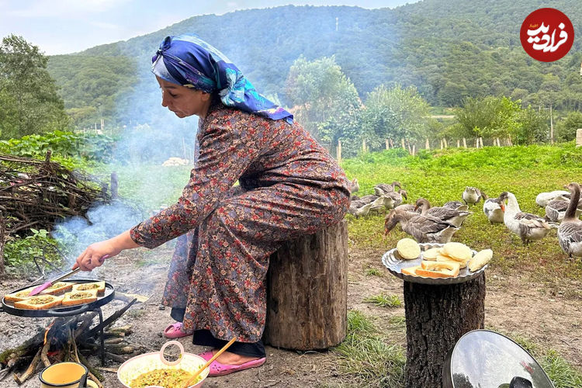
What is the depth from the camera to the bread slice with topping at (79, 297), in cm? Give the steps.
Edges: (62, 299), (97, 295)
True span across the line of sight ≈ 19.6 cm
Apparent span = √((97 - 62)² + (299 - 295)²) = 35 px
Focal length ≈ 460 px
Distance = focal length × true span / apparent span = 460 × 19.6 / 35 = 257.6 cm
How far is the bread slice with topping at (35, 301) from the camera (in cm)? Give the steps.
Edges: (13, 306), (63, 298)
True span across the line of sight ≈ 26.8 cm
Apparent span = √((63 - 13)² + (306 - 298)²) = 51 px
Distance = focal length × true span / apparent span = 460 × 26.8 / 51 = 241.7 cm
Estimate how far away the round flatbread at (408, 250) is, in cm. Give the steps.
Edges: (396, 249), (420, 249)
True span across the line of sight ≈ 12.7 cm
Apparent span = 420 - 396 = 24 px
Distance = focal length × true span / apparent span = 460 × 12.7 / 24 = 243.4 cm
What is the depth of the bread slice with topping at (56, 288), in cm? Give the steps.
Edges: (40, 293), (72, 285)
True span across the line of sight ≈ 20.6 cm
Apparent span = √((72 - 40)² + (293 - 285)²) = 33 px
Distance = focal length × true span / apparent span = 460 × 20.6 / 33 = 287.2 cm
